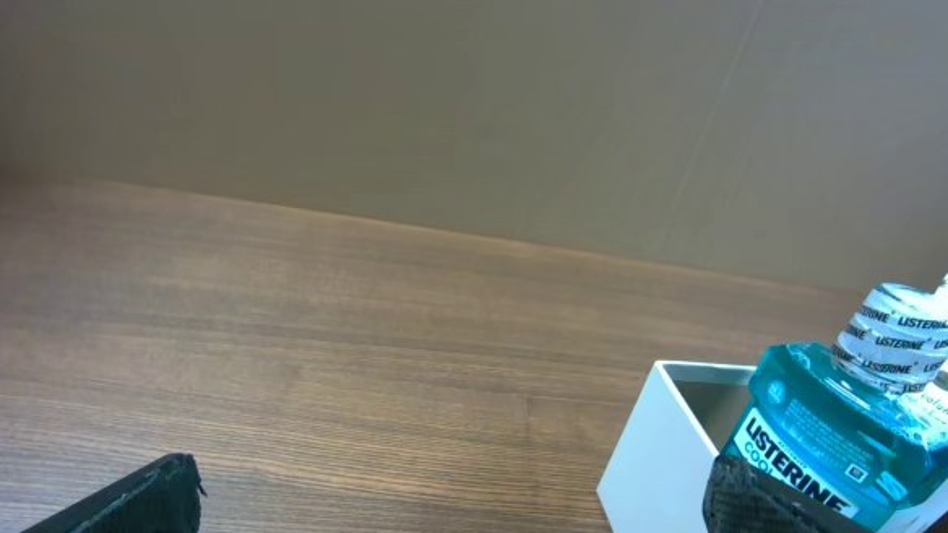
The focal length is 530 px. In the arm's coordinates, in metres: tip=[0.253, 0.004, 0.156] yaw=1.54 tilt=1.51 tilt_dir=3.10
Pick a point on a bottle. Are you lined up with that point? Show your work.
Bottle: at (836, 439)
Going straight down, the gripper lands: below the picture
Gap right in the picture: about 0.165 m
Gap up in the picture: about 0.088 m
Picture right, in the arm's axes = (cos(yaw), sin(yaw)) = (cos(1.54), sin(1.54)) = (0.031, 1.000)
Picture up, in the arm's axes = (-sin(yaw), cos(yaw)) = (-1.000, 0.031)
Move = gap right * picture right + gap up * picture up = 0.165 * (0.031, 1.000) + 0.088 * (-1.000, 0.031) = (-0.083, 0.168) m
New position = tip + move = (0.253, 0.004) + (-0.083, 0.168) = (0.170, 0.172) m
Length of the move = sqrt((-0.083)^2 + 0.168^2) = 0.187 m
Lined up (within 0.02 m)? 0.187 >= 0.02, so no
